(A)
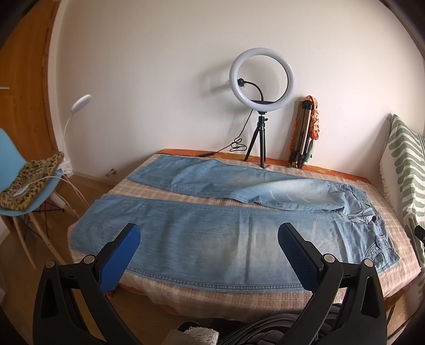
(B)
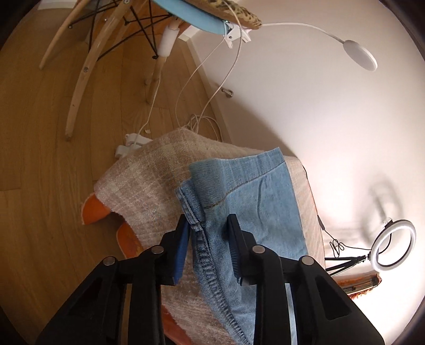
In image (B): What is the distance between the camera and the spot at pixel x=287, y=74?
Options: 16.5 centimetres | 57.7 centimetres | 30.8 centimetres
57.7 centimetres
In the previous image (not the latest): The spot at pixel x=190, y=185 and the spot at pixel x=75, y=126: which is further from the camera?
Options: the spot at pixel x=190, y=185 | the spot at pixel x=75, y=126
the spot at pixel x=75, y=126
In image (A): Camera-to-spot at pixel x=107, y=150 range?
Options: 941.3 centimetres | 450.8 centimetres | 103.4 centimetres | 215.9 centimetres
103.4 centimetres
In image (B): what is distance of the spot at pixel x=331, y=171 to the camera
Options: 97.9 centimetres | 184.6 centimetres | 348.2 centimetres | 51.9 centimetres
51.9 centimetres
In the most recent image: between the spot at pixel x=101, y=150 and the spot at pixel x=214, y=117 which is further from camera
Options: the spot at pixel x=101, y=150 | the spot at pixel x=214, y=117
the spot at pixel x=214, y=117
